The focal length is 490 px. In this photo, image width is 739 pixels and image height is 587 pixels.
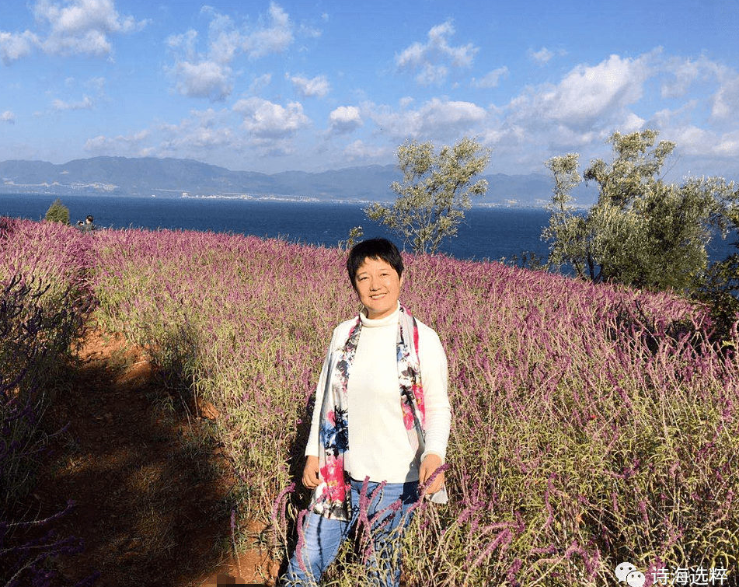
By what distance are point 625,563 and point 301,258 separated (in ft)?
26.5

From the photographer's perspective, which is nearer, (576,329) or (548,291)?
(576,329)

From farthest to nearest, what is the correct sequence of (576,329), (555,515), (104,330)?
(104,330) → (576,329) → (555,515)

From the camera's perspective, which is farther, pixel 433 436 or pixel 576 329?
pixel 576 329

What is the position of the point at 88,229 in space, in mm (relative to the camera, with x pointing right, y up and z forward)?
(-7958, 1798, 13624)

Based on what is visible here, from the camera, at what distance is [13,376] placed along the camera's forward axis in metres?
3.82

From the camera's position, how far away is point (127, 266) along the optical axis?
25.6ft

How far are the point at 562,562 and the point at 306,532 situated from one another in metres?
1.15

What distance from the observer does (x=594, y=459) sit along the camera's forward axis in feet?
8.83

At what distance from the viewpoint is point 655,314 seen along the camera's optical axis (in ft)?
17.6

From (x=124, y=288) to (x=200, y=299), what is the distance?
1666 millimetres

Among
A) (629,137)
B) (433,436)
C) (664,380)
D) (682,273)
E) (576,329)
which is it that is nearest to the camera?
(433,436)

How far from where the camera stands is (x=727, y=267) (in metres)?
4.11

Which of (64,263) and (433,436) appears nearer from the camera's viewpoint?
(433,436)

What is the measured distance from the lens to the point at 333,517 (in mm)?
2269

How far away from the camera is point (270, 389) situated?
3.94 m

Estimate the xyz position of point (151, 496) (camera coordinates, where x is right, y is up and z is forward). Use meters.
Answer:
(-1.58, -1.47, 3.46)

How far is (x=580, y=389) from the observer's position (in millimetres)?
3601

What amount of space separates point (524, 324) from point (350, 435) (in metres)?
3.19

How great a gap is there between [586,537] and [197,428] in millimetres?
3162

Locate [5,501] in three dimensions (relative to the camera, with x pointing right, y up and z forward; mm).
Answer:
(-2315, -1321, 3035)

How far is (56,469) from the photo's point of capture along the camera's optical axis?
12.0ft

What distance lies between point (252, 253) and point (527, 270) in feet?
17.5
